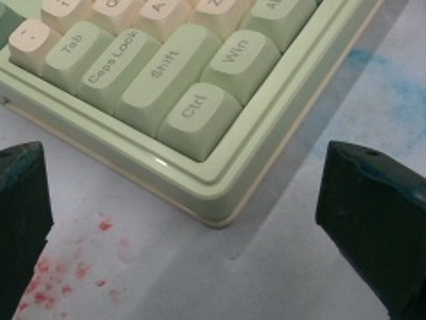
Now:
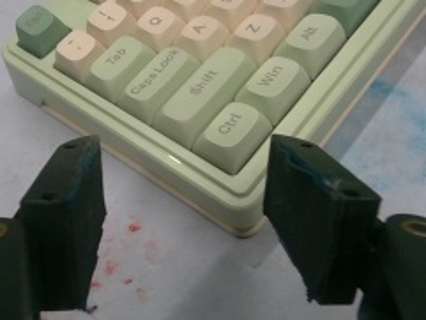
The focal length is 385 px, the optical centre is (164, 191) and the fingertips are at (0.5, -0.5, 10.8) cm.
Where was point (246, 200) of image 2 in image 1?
[216, 188]
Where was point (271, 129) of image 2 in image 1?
[240, 109]
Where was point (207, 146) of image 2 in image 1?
[171, 132]
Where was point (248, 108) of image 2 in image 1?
[213, 88]
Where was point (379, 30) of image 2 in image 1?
out of view
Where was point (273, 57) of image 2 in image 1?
[238, 31]
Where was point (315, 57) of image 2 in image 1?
[283, 27]
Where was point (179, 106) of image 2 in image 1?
[139, 92]
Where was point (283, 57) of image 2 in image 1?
[249, 30]
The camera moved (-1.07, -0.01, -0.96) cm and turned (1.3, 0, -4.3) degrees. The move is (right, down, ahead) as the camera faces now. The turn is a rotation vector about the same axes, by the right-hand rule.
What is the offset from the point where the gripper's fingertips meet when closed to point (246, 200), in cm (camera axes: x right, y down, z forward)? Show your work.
Match in image 1: (216, 188)
Lens distortion: small
With the camera's turn undone = (216, 188) rotated by (-1.3, 0, 4.3) degrees = (216, 201)
Shift in x = 216 - 246 = -30 px
Pixels from centre = 216 - 164 = 52 px
Depth = (focal length × move right - pixels from centre × move ahead) / shift = (385 × (-1.07) - 52 × (-0.96)) / (-30) = (-411.95 - (-49.92)) / (-30) = -362.03 / (-30) = 12.1 cm
Right of the camera = (x - centre x) × depth / focal length = (246 - 164) × 12.1 / 385 = 2.6 cm
Down from the camera = (y - centre y) × depth / focal length = (200 - 191) × 12.1 / 385 = 0.3 cm
From the fingertips = (right, down, depth) - fingertips = (2.6, 0.3, 12.1) - (0.5, -0.5, 10.8) = (2.1, 0.8, 1.3) cm
Would the fingertips close on that exact spot? maybe
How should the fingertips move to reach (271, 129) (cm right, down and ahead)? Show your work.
Match in image 1: (240, 109)
Lens distortion: small
With the camera's turn undone = (240, 109) rotated by (-1.3, 0, 4.3) degrees = (245, 124)
Shift in x = 245 - 271 = -26 px
Pixels from centre = 245 - 164 = 81 px
Depth = (focal length × move right - pixels from centre × move ahead) / shift = (385 × (-1.07) - 81 × (-0.96)) / (-26) = (-411.95 - (-77.76)) / (-26) = -334.19 / (-26) = 12.9 cm
Right of the camera = (x - centre x) × depth / focal length = (271 - 164) × 12.9 / 385 = 3.6 cm
Down from the camera = (y - centre y) × depth / focal length = (129 - 191) × 12.9 / 385 = -2.1 cm
From the fingertips = (right, down, depth) - fingertips = (3.6, -2.1, 12.9) - (0.5, -0.5, 10.8) = (3.1, -1.6, 2.1) cm
Would the fingertips close on that exact spot? no
